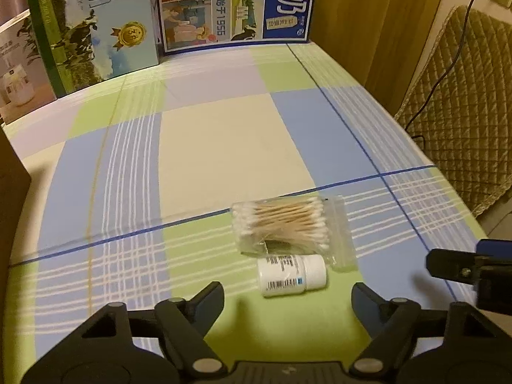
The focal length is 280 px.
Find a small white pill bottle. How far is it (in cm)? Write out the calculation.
Position in the image: (292, 275)
Opposite edges: (258, 277), (327, 270)
Span in pixels = sqrt((327 - 258)**2 + (277 - 270)**2) = 69 px
True span ~ 4.9 cm
Depth = focal length * true span / span in pixels = 280 * 4.9 / 69 = 19.9 cm
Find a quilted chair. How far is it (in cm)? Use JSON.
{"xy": [491, 122], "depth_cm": 50.8}
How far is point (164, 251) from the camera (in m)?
0.209
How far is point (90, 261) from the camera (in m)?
0.194
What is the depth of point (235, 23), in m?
0.394
